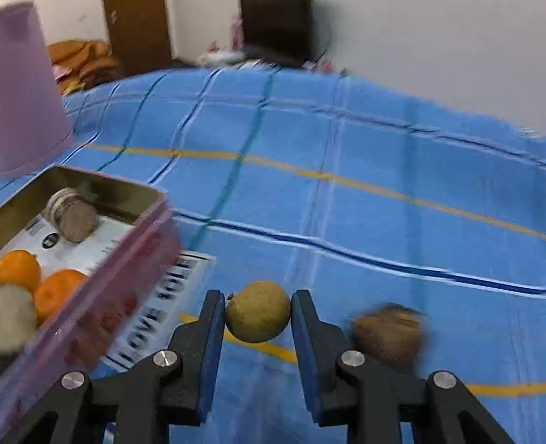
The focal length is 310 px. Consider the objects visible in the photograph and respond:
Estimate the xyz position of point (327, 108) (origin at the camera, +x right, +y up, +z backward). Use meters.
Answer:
(0.057, 0.117, -0.301)

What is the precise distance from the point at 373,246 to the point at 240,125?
187 millimetres

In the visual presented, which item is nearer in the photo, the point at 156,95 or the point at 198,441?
the point at 198,441

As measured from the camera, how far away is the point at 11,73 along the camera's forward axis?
0.24 metres

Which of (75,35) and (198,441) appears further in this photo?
(75,35)

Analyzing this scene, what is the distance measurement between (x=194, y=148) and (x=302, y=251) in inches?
6.64

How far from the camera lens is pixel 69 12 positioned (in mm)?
2599

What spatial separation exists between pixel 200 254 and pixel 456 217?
0.21 metres

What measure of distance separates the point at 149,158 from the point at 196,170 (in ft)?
0.23

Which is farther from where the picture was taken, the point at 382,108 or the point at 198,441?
the point at 382,108

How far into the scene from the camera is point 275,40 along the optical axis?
1707 mm

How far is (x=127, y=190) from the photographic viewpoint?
0.682ft

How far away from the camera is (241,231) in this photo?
0.739ft

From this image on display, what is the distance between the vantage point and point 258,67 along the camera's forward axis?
1.77 m

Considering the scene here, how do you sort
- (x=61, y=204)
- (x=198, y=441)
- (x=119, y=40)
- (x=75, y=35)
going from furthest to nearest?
(x=119, y=40)
(x=75, y=35)
(x=61, y=204)
(x=198, y=441)

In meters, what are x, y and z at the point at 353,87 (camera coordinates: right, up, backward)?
(0.089, 0.144, -0.303)

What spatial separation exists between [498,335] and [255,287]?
162 millimetres

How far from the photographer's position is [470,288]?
0.590ft

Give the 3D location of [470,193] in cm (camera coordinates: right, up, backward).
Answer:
(19.0, 2.7, -25.1)

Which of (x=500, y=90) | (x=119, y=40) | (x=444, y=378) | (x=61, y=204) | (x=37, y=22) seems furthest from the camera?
(x=119, y=40)

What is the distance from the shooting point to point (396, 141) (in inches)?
10.92

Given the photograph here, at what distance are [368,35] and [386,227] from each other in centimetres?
146.0

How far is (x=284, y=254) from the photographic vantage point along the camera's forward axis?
207mm
